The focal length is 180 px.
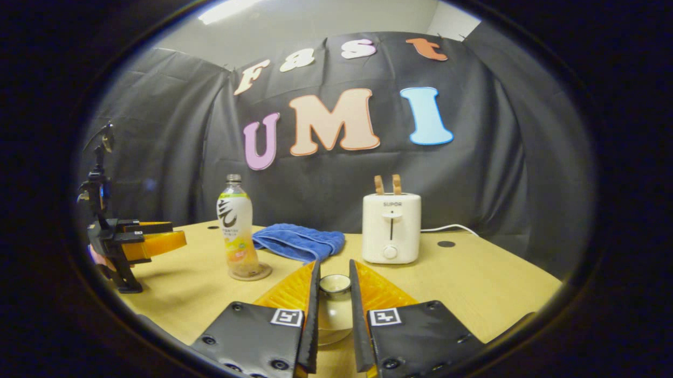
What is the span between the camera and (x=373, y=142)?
26.58 inches

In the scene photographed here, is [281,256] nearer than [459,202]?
Yes

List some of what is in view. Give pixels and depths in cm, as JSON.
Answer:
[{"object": "white toaster", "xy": [391, 228], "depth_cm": 34.9}, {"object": "bottle", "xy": [237, 226], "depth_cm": 27.1}, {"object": "coaster", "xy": [250, 272], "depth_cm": 27.2}, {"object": "crumpled blue towel", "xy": [299, 242], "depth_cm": 42.1}, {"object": "teacup lid", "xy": [335, 313], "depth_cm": 8.9}]

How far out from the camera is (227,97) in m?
0.917

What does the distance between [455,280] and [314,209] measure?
2.010 feet

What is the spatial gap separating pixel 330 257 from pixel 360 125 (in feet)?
1.926

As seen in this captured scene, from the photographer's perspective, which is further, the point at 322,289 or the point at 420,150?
the point at 420,150

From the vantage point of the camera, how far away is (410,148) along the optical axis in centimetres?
62.8

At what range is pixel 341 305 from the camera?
0.322 ft

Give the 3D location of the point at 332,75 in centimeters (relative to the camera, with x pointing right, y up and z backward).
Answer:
(-2.0, 69.6, -75.4)

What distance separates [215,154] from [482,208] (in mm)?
1412

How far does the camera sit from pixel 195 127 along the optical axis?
839 millimetres

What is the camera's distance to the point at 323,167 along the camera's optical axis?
2.390 feet

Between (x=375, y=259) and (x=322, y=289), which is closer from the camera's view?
(x=322, y=289)

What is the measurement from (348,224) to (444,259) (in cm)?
43.7

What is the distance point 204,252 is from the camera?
360mm

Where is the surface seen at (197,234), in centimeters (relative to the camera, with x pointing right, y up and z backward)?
(-56.3, -20.4, -51.7)

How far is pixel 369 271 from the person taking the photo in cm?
12.0
